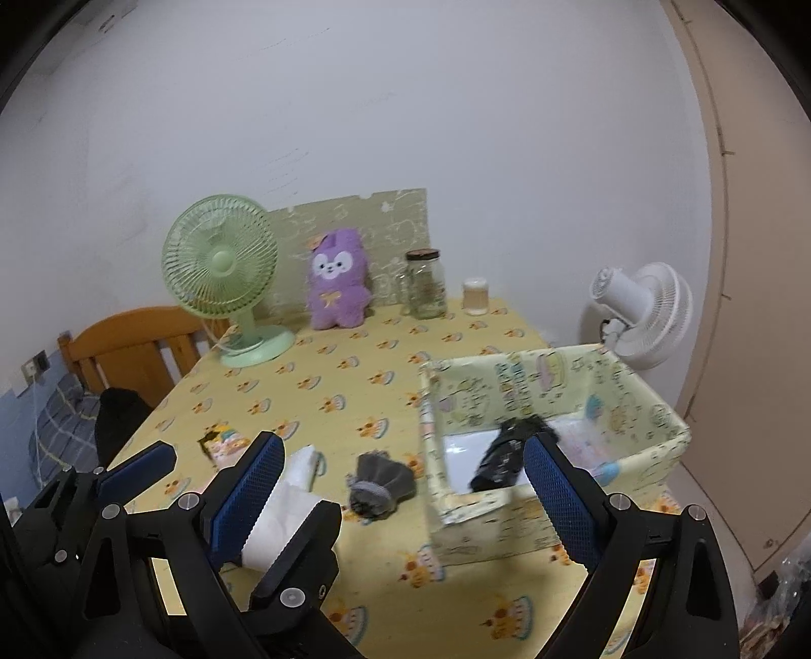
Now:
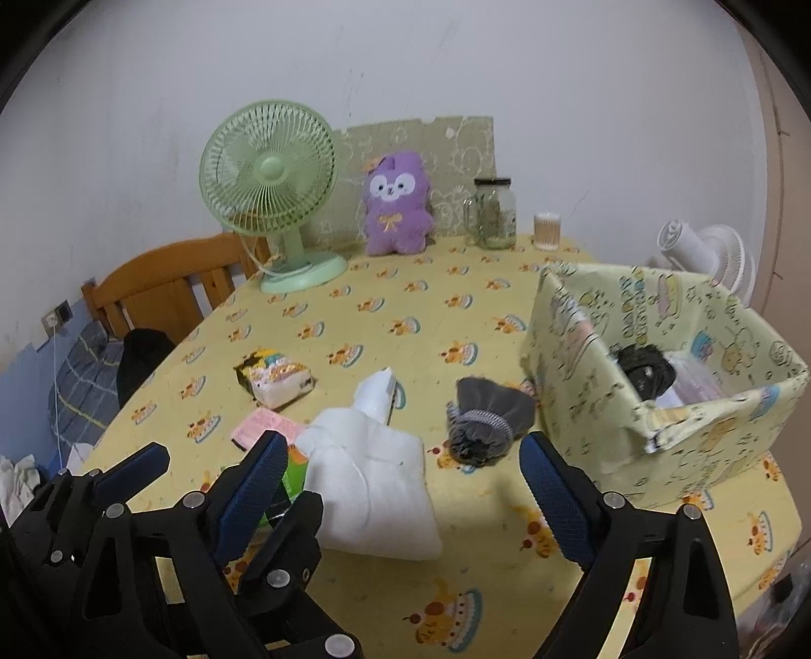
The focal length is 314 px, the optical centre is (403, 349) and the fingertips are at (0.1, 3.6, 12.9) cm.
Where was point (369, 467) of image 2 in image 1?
[288, 520]
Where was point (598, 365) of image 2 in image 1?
[425, 458]
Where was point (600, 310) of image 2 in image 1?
[480, 393]
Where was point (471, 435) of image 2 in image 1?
[360, 499]
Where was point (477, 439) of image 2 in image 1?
[364, 502]
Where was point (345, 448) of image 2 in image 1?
[271, 508]
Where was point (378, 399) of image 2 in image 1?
[301, 470]
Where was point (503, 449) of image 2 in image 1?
[383, 508]
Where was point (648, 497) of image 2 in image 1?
[488, 549]
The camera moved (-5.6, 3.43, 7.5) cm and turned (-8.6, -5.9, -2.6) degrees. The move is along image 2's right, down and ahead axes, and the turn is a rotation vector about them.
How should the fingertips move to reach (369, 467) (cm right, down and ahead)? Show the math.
Match in image 1: (288, 520)
Lens distortion: too large to triangulate
Depth by eye: about 16.0 cm
Right of the camera: about -1.8 cm
Down from the camera: about 6.4 cm
From the fingertips = (right, down, depth) - fingertips = (-1.8, 6.4, 16.0) - (0.1, 3.6, 12.9) = (-1.9, 2.8, 3.1) cm
Between the fingers? no
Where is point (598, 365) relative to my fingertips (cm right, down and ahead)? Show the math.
Match in image 1: (425, 458)
Lens distortion: too large to triangulate
Depth by eye: about 12.0 cm
Right of the camera: about 8.7 cm
Down from the camera: about 0.7 cm
From the fingertips = (right, down, depth) - fingertips = (8.7, 0.7, 12.0) - (0.1, 3.6, 12.9) = (8.6, -2.9, -0.9) cm
Between the fingers? no
